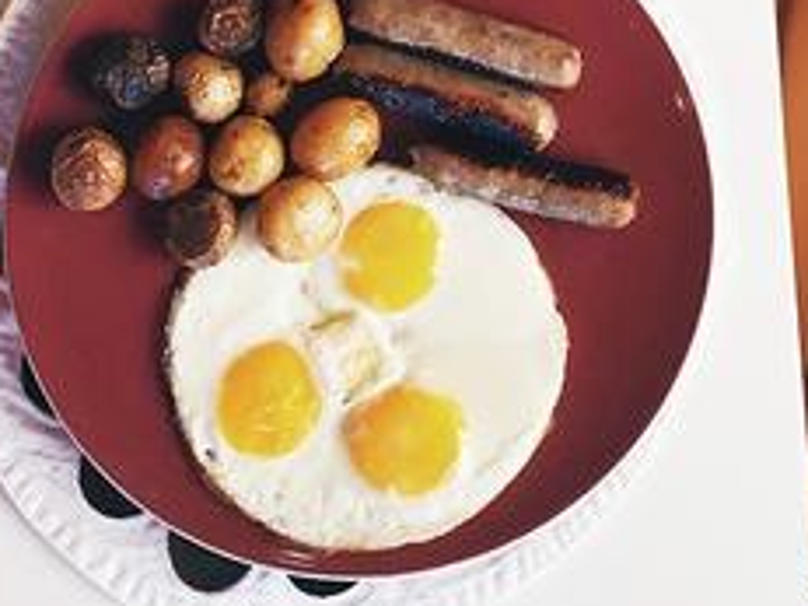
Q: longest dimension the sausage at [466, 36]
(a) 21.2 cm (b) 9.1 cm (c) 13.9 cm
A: b
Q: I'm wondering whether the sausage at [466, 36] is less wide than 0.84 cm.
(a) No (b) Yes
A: a
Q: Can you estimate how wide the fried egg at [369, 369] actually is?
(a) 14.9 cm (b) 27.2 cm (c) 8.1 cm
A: a
